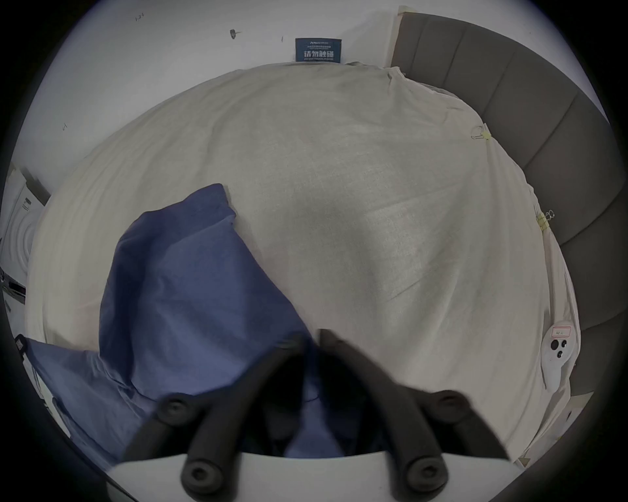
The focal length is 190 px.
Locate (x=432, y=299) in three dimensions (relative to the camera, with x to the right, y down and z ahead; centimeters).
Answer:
(8.8, 3.6, 11.8)

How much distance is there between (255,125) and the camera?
202 mm

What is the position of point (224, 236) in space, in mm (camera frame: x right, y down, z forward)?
(-69, -11, 132)

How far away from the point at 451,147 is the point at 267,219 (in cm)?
27.0

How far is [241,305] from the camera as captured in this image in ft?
0.375

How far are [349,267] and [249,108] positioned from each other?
0.952 ft

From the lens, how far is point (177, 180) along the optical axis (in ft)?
0.545

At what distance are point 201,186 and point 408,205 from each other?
0.659 feet

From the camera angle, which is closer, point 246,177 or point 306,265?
point 306,265

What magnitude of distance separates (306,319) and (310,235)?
0.061m

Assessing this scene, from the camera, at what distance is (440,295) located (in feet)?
0.388

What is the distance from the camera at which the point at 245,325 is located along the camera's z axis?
0.110 metres

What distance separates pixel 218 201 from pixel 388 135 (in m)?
0.208

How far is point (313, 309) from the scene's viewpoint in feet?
0.391

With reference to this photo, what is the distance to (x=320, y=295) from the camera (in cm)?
12.2

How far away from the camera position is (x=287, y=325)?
0.113m

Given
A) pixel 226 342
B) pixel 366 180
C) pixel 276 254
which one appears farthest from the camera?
pixel 366 180

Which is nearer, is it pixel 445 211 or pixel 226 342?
pixel 226 342

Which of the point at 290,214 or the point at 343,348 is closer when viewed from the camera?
the point at 343,348

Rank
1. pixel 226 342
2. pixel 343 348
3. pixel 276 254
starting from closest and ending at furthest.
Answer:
1. pixel 343 348
2. pixel 226 342
3. pixel 276 254

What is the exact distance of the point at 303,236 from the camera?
139mm

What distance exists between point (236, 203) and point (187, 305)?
0.308 ft

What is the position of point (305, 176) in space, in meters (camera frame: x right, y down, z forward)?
(-0.008, -0.069, 0.162)
